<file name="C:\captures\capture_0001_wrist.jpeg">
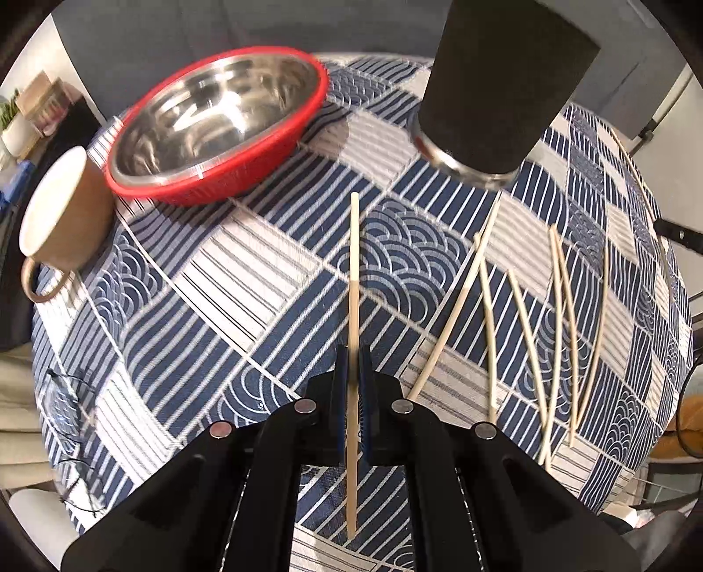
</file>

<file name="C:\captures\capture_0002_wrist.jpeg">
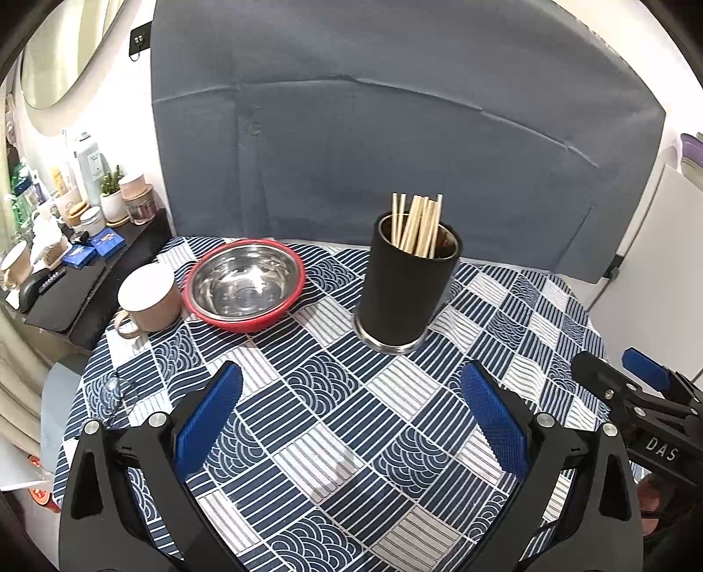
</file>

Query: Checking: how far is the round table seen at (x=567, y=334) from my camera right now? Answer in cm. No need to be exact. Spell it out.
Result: Forty-three centimetres
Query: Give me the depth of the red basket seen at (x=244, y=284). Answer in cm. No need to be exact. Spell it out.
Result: Forty-one centimetres
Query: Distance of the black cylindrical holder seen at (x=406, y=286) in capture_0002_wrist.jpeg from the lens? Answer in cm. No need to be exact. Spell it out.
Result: Thirty centimetres
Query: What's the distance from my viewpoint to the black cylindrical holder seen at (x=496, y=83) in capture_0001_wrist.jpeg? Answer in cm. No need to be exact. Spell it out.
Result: Twelve centimetres
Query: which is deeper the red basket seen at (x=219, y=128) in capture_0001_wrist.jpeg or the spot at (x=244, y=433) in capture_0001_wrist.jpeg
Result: The red basket seen at (x=219, y=128) in capture_0001_wrist.jpeg
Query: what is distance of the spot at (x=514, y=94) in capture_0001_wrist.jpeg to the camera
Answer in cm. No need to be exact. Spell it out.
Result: Twelve centimetres
